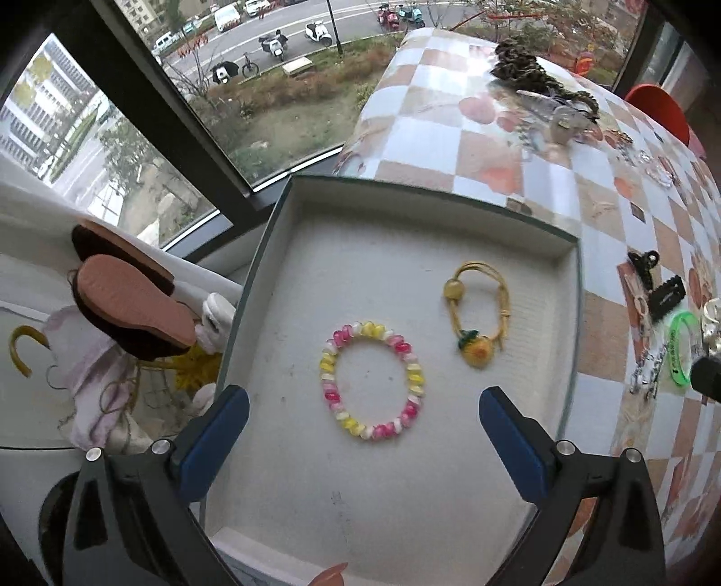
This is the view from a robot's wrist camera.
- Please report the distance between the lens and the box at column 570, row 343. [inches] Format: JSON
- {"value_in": 5.5}
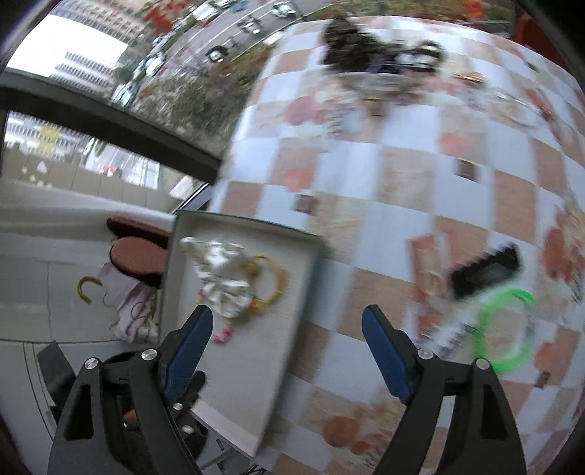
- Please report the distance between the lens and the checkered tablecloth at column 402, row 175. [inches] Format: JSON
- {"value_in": 7.6}
